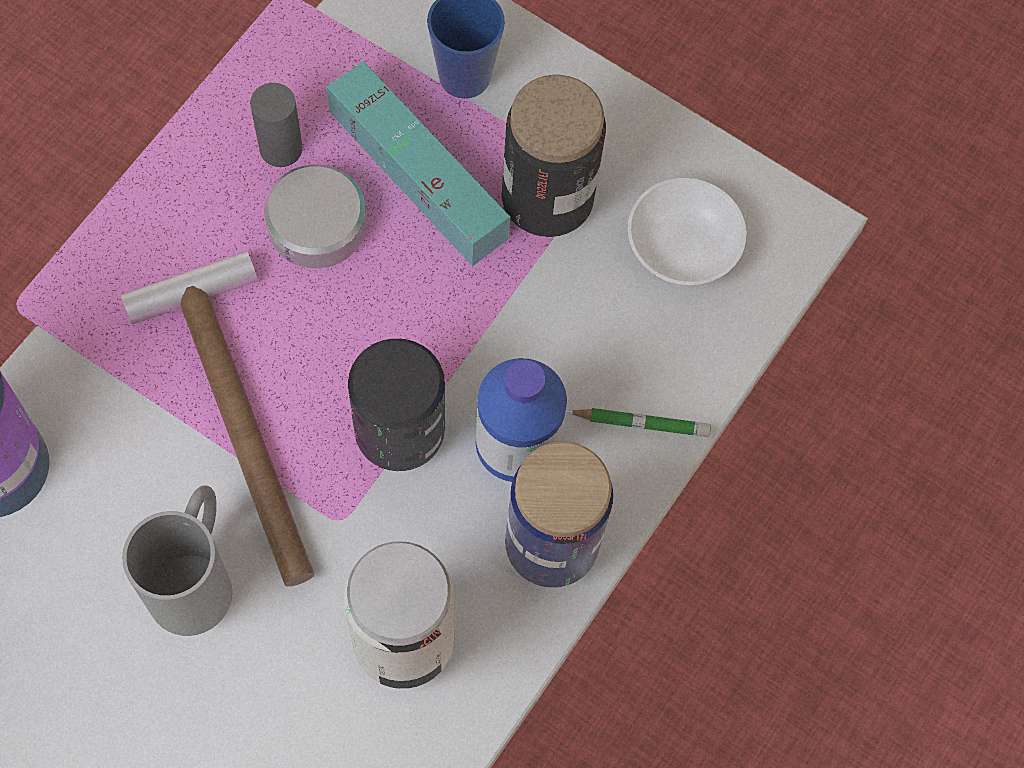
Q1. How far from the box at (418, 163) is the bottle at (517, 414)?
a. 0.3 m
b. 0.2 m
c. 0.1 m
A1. a

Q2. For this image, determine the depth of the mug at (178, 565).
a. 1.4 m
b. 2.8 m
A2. a

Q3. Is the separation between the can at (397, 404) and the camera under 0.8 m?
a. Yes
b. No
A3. b

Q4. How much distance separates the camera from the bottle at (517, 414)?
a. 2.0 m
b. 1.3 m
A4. b

